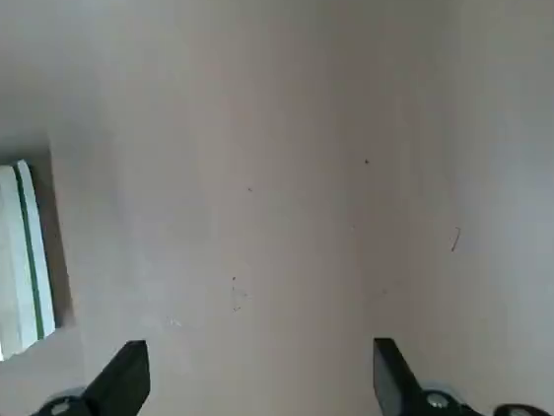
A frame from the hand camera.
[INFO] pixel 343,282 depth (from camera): 33 cm
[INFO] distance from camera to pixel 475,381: 32 cm
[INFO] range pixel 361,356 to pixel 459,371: 8 cm
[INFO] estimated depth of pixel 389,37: 30 cm
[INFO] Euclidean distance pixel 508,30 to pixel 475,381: 29 cm
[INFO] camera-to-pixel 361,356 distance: 33 cm
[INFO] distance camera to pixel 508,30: 29 cm
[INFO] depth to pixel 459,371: 32 cm
